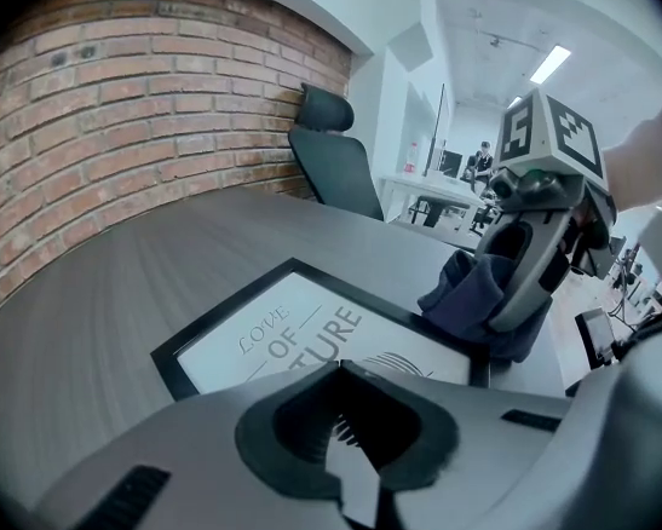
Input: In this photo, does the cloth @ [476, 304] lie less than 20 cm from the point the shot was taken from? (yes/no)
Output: Yes.
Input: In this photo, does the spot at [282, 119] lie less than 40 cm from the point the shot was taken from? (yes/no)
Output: No.
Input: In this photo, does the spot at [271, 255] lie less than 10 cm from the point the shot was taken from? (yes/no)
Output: No.
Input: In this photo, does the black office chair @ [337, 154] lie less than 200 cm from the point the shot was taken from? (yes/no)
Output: Yes.
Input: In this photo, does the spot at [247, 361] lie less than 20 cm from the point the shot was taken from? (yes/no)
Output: Yes.
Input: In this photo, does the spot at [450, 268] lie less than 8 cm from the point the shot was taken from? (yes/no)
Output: No.
